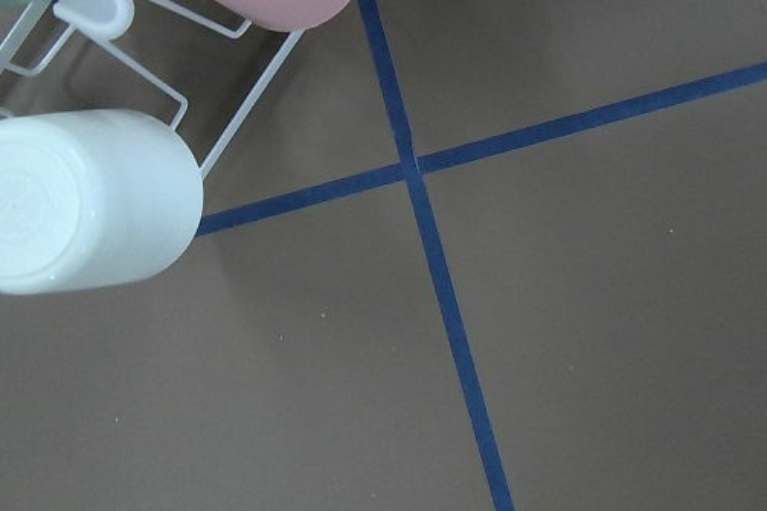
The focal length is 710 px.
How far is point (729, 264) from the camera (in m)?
0.377
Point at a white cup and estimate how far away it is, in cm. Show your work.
Position in the image: (84, 197)
Edges: (59, 113), (77, 289)
Size in the image = √((77 - 59)² + (289 - 113)²) = 177 px
True size ≈ 6.0 cm
Distance from the camera = focal length × true size / size in the image = 710 × 6.0 / 177 = 24.1 cm
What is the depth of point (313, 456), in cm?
38.3
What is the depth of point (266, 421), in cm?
38.5
